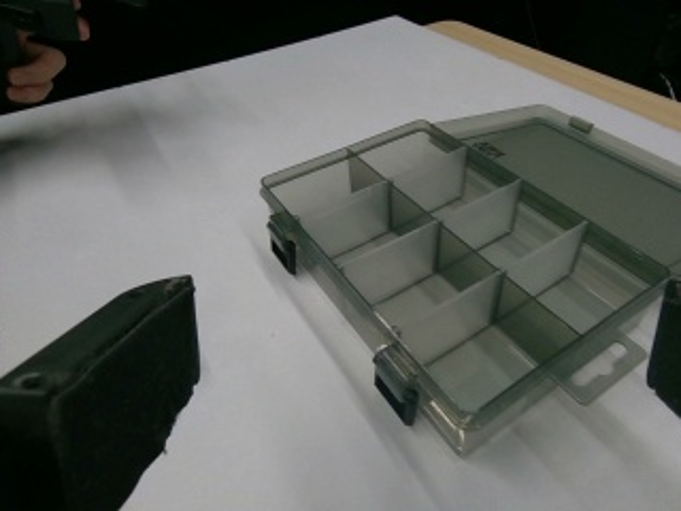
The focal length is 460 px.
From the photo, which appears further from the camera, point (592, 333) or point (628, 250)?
point (628, 250)

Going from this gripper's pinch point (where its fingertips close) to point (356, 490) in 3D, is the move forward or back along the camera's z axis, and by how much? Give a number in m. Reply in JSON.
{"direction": "forward", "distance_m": 0.081}

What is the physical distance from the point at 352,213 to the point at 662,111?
1.171ft

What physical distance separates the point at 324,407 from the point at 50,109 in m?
0.471

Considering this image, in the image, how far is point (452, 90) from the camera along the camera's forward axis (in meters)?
0.459

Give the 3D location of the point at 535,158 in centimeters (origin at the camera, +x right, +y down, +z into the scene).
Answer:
(15.0, -7.5, 34.5)

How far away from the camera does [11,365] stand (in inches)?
10.39

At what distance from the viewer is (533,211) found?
0.272 meters

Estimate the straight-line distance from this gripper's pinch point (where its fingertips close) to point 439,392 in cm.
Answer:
8.5

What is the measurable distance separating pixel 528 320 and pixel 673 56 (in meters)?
1.527

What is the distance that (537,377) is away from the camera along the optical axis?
0.578 feet

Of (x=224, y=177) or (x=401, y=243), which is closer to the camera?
(x=401, y=243)

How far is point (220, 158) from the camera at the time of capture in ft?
1.324

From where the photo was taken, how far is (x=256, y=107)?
47.2 centimetres

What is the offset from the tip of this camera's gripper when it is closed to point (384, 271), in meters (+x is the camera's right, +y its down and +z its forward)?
(0.006, 0.002, 0.137)

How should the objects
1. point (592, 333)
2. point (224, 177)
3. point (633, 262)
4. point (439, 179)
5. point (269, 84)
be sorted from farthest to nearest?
point (269, 84), point (224, 177), point (439, 179), point (633, 262), point (592, 333)

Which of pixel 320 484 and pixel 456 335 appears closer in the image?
pixel 320 484

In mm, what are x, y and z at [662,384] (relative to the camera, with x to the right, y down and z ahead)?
(55, 22, 74)

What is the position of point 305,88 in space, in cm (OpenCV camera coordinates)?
(-3.6, -17.8, 49.6)

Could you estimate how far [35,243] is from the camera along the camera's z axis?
34.3cm

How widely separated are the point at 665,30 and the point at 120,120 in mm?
1407

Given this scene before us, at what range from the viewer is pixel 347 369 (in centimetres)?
23.6

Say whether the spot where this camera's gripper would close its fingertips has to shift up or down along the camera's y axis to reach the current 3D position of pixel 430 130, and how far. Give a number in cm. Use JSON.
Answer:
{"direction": "up", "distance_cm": 9.6}

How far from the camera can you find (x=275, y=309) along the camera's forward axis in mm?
271

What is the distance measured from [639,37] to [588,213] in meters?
1.272

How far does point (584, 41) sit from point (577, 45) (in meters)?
0.023

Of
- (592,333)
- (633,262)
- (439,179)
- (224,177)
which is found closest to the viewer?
(592,333)
